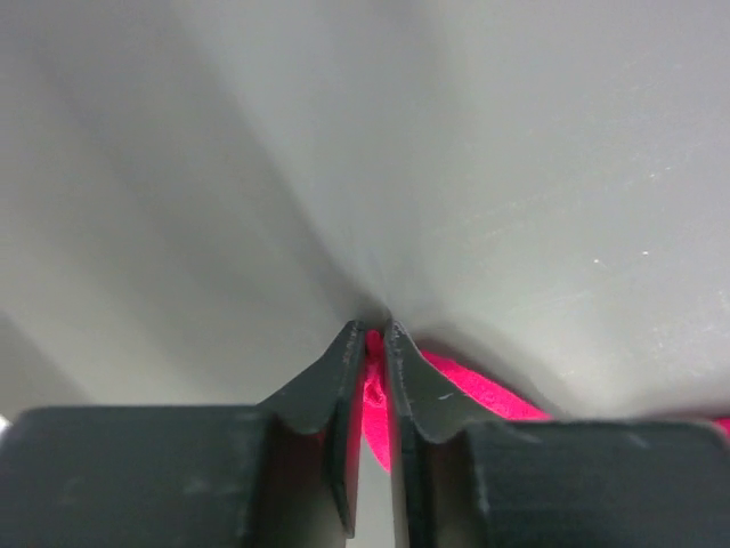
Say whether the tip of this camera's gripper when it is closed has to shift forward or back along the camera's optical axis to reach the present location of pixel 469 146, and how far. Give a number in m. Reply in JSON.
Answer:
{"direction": "back", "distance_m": 0.028}

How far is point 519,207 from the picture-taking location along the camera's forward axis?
0.425 feet

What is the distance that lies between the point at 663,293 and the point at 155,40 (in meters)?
0.17

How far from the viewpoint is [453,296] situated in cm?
14.5

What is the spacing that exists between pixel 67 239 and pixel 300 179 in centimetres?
7.6

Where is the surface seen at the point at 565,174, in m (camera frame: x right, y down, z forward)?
(0.055, -0.028, 0.125)

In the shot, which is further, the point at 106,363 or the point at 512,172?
the point at 106,363

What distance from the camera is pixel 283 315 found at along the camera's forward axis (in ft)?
0.49

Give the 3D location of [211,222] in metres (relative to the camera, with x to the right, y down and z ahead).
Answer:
(-0.048, -0.016, 0.133)

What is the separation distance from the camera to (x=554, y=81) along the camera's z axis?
0.11m

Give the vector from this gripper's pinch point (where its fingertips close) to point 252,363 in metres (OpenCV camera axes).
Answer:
(-0.043, 0.013, 0.010)

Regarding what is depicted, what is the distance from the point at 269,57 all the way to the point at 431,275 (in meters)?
0.08

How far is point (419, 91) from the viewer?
0.378 ft

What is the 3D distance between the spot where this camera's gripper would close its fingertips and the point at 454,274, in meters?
0.03

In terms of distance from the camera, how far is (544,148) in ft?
0.40

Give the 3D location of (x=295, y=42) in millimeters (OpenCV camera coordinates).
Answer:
(-19, -58, 110)

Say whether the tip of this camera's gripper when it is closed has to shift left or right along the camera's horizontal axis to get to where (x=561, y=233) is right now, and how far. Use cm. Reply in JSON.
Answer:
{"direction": "right", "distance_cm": 5.6}

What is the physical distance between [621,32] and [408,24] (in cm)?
5.2

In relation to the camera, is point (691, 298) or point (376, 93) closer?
point (376, 93)

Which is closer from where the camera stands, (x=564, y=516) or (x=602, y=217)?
(x=564, y=516)

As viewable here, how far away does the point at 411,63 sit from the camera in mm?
112

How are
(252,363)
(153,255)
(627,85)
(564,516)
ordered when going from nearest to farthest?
1. (564,516)
2. (627,85)
3. (153,255)
4. (252,363)

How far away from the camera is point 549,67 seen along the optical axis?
112 mm

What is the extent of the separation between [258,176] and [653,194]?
0.372ft

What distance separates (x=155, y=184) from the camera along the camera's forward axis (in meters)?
0.13

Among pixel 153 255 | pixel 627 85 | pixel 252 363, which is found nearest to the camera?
pixel 627 85

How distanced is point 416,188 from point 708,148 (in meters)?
0.08
